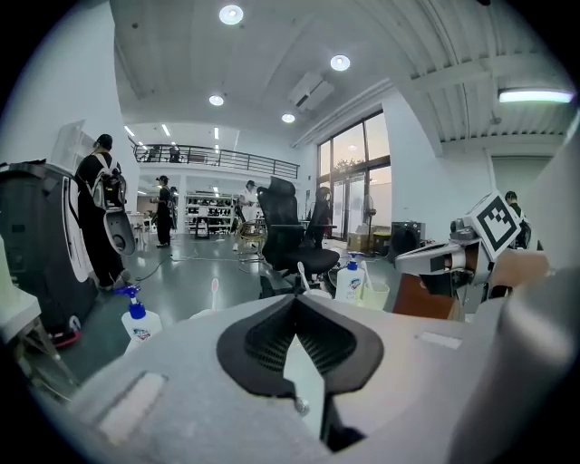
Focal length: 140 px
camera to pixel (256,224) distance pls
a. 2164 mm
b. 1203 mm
a. 2164 mm
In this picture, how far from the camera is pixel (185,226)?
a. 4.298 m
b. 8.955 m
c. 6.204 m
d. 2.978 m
a. 4.298 m
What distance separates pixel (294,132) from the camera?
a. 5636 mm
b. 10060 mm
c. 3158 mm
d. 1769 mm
a. 5636 mm
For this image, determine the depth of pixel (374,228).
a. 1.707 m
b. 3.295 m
b. 3.295 m
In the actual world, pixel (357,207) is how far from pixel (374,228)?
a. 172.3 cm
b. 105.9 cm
b. 105.9 cm
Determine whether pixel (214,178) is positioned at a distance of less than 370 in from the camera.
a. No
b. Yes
b. Yes
